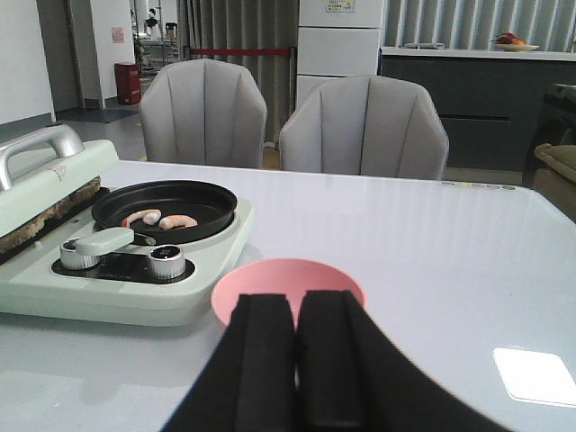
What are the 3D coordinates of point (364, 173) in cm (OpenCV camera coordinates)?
(24.2, -10.0, 136.2)

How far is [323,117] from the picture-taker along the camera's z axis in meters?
1.342

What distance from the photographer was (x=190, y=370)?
1.239 feet

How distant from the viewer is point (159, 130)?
5.692 feet

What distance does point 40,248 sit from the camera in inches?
17.76

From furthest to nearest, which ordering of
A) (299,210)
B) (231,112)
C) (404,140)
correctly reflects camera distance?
1. (231,112)
2. (404,140)
3. (299,210)

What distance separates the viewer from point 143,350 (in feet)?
1.310

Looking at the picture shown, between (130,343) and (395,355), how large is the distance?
1.230 feet

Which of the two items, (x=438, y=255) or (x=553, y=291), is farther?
(x=438, y=255)

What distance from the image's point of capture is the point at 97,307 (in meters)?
0.390

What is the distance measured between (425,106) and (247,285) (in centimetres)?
100.5

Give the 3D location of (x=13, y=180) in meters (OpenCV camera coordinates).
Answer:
(-0.273, -0.025, 0.447)

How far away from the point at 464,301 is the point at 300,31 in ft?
9.878

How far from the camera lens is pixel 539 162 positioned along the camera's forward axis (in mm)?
1591

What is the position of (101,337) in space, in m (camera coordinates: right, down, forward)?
(-0.172, 0.123, 0.416)

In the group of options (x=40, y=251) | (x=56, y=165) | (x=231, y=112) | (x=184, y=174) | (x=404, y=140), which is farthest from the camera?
(x=231, y=112)

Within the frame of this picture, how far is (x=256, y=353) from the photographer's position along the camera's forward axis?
0.284 feet

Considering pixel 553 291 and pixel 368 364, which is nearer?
pixel 368 364

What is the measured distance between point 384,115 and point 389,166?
15.0cm

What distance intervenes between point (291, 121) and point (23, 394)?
1.065 m

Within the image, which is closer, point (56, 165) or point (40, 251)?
point (40, 251)

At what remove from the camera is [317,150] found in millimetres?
1340

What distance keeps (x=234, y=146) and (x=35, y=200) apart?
4.588ft
